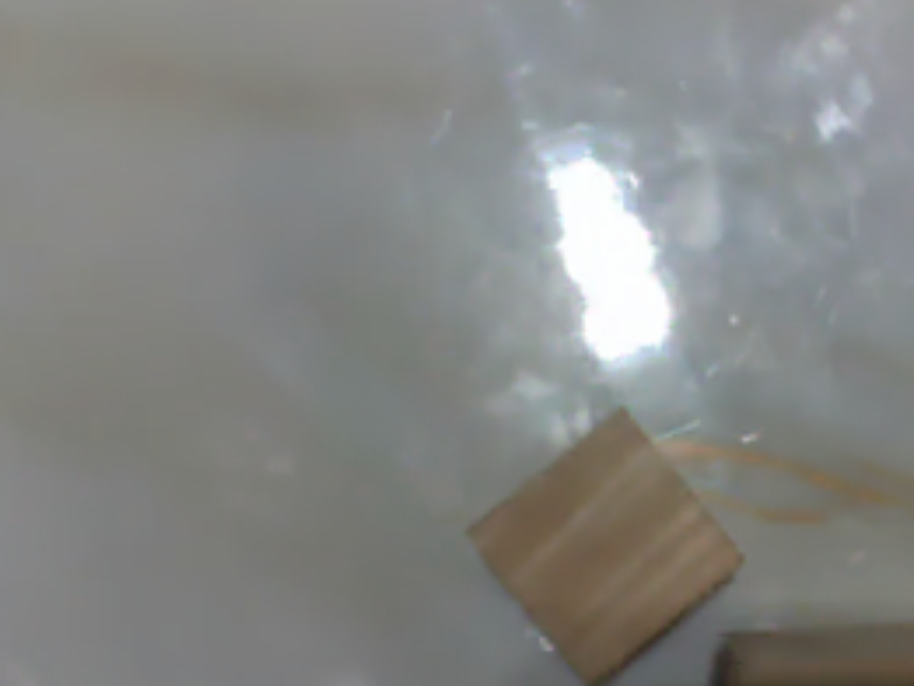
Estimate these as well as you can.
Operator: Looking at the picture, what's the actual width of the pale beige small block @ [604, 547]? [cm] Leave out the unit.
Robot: 2.9
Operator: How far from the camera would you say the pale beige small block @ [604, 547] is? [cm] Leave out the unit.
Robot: 23.2
